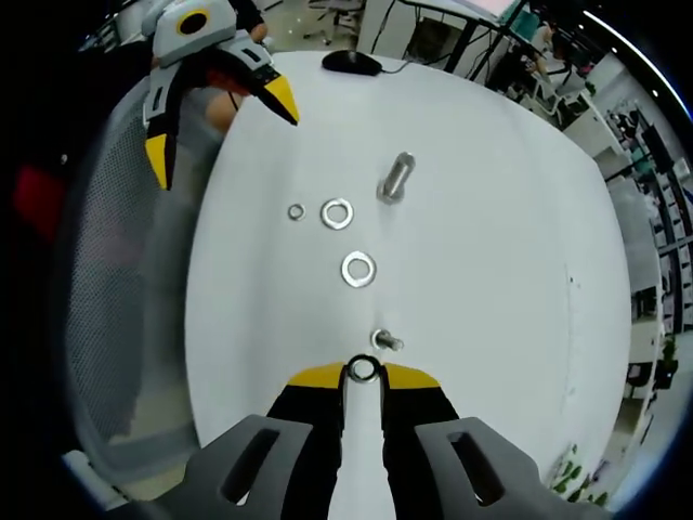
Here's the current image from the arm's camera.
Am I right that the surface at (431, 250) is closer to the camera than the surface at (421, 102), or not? yes
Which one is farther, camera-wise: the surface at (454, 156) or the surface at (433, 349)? the surface at (454, 156)
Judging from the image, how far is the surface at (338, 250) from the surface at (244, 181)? 0.144 meters
